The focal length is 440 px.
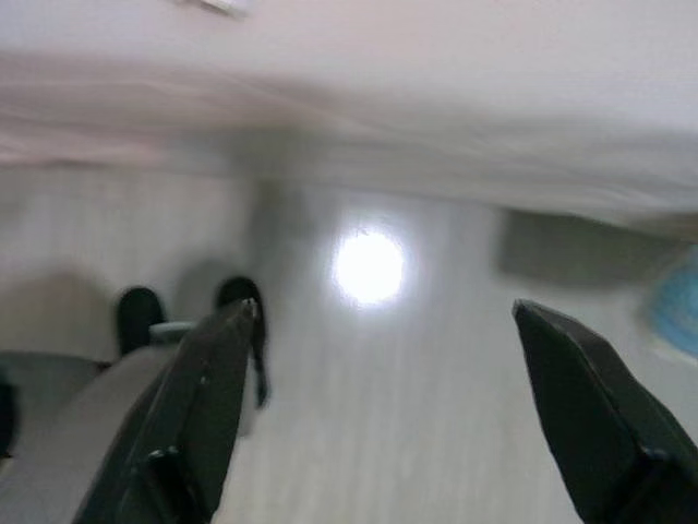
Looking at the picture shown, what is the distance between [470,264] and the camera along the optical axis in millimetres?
655

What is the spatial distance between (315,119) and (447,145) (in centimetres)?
8.4

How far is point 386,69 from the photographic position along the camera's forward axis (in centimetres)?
22.1

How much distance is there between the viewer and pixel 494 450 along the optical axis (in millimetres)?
667

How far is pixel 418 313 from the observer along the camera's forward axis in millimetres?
653

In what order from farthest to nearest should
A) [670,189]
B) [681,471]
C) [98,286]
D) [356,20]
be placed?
1. [98,286]
2. [670,189]
3. [356,20]
4. [681,471]

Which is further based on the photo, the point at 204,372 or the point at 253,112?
the point at 253,112

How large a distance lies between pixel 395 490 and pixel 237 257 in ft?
1.38

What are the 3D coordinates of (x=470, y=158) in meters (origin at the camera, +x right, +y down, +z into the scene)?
(0.079, -0.064, 0.288)

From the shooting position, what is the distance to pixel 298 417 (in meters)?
0.65

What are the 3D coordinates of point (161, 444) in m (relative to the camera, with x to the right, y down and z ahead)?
(-0.028, 0.028, 0.066)

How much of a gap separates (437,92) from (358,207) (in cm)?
42.4

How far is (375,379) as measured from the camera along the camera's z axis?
0.66 m

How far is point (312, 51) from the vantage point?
21.7cm

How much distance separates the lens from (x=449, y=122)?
0.25 meters

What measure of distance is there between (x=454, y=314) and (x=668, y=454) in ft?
1.98

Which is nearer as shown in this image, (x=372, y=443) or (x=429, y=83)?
(x=429, y=83)

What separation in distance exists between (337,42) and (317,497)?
2.092 ft

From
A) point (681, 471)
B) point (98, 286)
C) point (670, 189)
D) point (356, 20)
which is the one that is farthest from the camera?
point (98, 286)

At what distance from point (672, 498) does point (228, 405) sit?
76 millimetres

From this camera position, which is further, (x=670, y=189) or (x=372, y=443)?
(x=372, y=443)

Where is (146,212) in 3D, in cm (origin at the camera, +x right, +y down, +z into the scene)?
(-29.0, -6.4, 63.0)

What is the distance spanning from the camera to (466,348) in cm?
65.7
